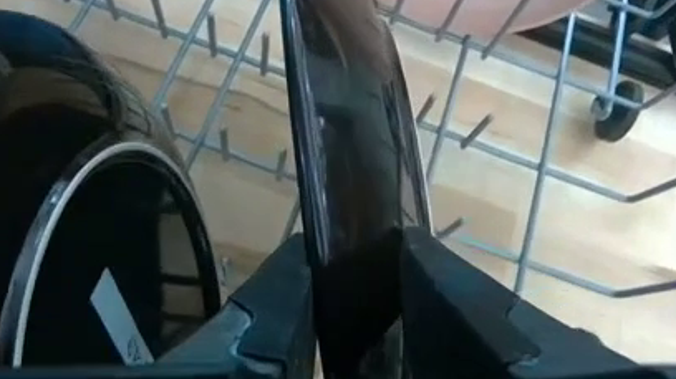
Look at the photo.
measured depth of the dark plate seen at x=352, y=202 - 4 inches.
